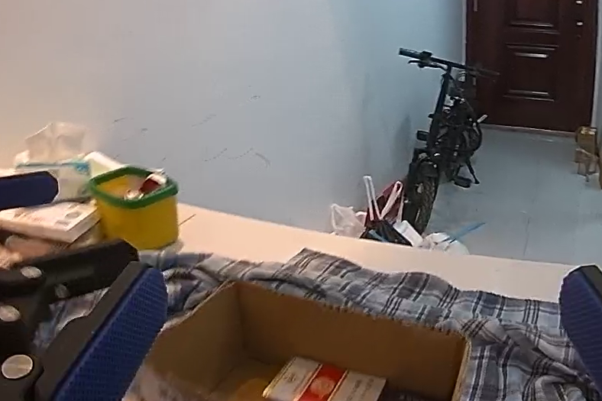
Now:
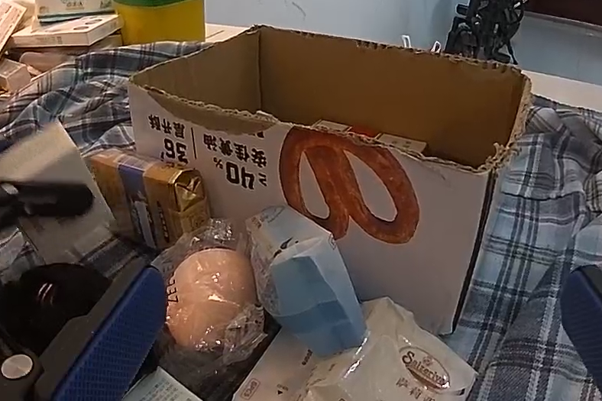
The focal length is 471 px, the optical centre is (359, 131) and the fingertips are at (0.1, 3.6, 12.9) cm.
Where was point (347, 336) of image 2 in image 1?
out of view
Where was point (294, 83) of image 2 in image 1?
[271, 331]
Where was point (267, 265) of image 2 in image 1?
out of view
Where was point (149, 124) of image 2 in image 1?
[158, 392]
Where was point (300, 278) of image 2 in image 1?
out of view
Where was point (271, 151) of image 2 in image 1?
out of view
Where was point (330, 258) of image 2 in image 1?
out of view
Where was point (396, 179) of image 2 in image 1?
out of view
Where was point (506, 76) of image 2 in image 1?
[450, 337]
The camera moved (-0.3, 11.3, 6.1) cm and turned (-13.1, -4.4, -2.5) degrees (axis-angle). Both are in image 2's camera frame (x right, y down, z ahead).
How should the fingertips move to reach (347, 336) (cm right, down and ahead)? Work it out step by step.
Match in image 1: out of view, so can't triangulate
Depth ≈ 15.5 cm
Right of the camera ≈ -0.4 cm
Down from the camera ≈ 7.2 cm
Offset = (right, down, depth) - fingertips = (-0.4, 7.2, 15.5) - (0.1, 3.6, 12.9) = (-0.5, 3.6, 2.6) cm
Between the fingers? no
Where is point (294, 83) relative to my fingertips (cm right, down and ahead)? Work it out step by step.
Match in image 1: (271, 331)
Lens distortion: too large to triangulate
Depth ≈ 35.3 cm
Right of the camera = (x - centre x) * depth / focal length = (294 - 359) * 35.3 / 471 = -4.9 cm
Down from the camera = (y - centre y) * depth / focal length = (83 - 131) * 35.3 / 471 = -3.6 cm
Offset = (right, down, depth) - fingertips = (-4.9, -3.6, 35.3) - (0.1, 3.6, 12.9) = (-5.0, -7.2, 22.4) cm
Between the fingers? no
